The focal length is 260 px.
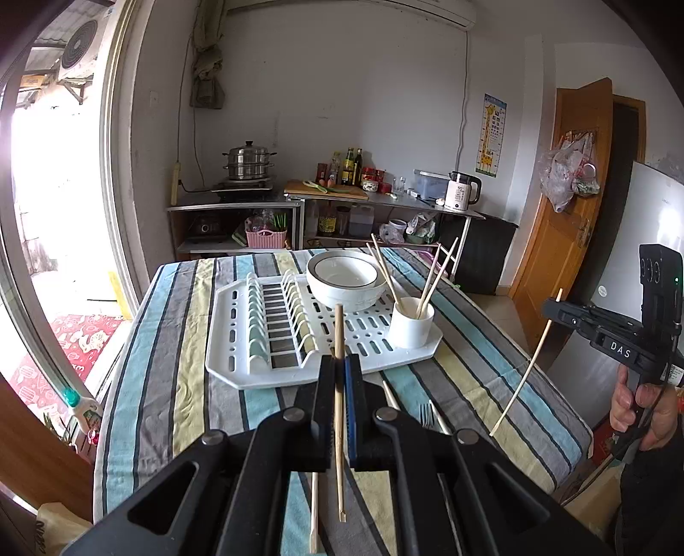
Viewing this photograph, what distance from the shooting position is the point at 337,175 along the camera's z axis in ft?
5.282

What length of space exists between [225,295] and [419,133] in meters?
1.711

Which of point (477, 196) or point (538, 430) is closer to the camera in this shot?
point (538, 430)

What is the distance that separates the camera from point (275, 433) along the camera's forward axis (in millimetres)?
69

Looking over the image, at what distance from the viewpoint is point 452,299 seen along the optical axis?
1.931 ft

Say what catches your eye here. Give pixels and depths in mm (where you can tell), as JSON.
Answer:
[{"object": "pale chopstick", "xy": [528, 370]}, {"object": "white drying rack", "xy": [240, 367], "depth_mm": 352}, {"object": "striped tablecloth", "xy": [179, 385], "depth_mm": 315}, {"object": "white cup", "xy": [410, 329], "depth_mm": 399}, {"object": "darker chopstick", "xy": [339, 410]}, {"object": "fork", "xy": [426, 416], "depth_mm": 318}]

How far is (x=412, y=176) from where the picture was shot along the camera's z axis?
168.5cm

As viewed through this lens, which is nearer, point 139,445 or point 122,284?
point 139,445

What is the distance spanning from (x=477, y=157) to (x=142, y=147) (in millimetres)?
2165

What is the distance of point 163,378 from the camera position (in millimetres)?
316

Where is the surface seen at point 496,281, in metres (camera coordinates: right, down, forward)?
(1.392, -0.113, 2.017)

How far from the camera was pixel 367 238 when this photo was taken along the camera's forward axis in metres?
1.749

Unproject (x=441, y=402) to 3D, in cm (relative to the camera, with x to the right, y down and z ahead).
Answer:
(15.2, 15.9, 34.1)

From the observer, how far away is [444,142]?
1.562 meters

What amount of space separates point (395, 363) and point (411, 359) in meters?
0.032

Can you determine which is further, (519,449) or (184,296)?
(184,296)

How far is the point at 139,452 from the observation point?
8.28 inches

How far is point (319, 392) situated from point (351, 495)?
0.226 m
